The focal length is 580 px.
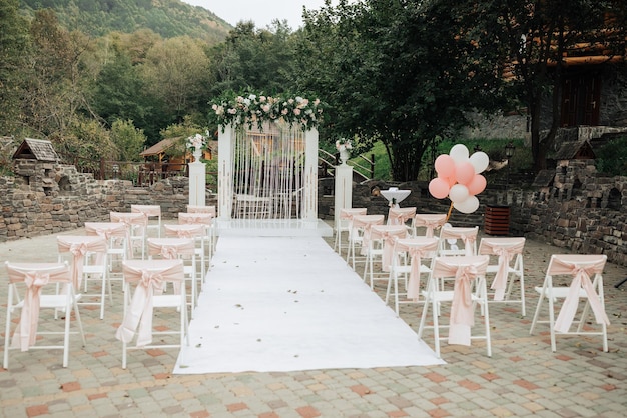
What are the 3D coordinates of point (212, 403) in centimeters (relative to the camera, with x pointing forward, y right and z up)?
(418, -73, -141)

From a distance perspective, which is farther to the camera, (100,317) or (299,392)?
(100,317)

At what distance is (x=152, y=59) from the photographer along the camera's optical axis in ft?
140

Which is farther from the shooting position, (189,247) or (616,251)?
(616,251)

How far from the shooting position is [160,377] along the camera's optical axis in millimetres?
4676

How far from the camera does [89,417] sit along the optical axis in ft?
12.8

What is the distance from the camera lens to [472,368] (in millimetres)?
5012

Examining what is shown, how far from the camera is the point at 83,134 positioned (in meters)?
24.1

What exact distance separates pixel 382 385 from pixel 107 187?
44.4 feet

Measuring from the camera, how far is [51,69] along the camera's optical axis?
27.6 m

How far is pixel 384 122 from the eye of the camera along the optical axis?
16078 millimetres

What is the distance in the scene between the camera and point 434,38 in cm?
1466

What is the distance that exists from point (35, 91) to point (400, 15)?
57.3ft

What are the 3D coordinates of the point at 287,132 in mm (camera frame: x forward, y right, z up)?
(13117, -578, 1734)

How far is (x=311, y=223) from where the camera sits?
13430 mm

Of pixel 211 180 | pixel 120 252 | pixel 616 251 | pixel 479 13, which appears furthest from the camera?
pixel 211 180

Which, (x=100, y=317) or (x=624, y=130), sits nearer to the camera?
(x=100, y=317)

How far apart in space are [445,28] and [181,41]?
3577 centimetres

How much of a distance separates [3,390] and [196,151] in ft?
31.9

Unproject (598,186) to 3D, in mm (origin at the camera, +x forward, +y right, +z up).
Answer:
(11453, 5629, 445)

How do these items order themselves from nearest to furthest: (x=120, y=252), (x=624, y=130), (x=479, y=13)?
(x=120, y=252), (x=479, y=13), (x=624, y=130)

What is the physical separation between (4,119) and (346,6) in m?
12.8

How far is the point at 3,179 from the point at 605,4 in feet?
48.3
